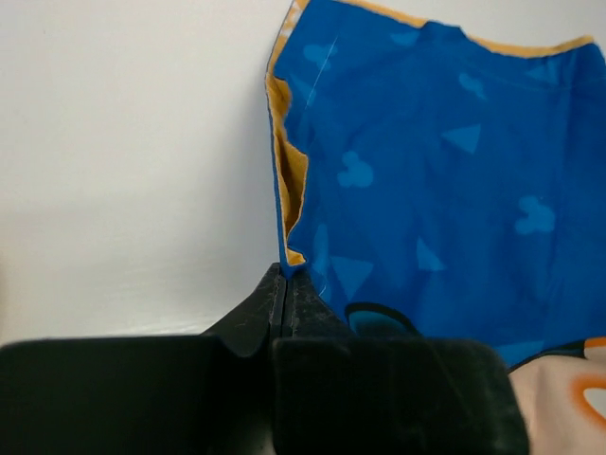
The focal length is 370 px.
By my estimate, the spot at pixel (x=414, y=161) is 33.7 cm from the camera.
By my estimate, the spot at pixel (x=443, y=46) is 39.1 cm from the camera.
By my estimate, the spot at pixel (x=451, y=349) is 3.4 cm from the camera.
By my estimate, the spot at pixel (x=533, y=345) is 28.8 cm from the camera.
By my estimate, the spot at pixel (x=193, y=146) is 34.0 cm from the camera.
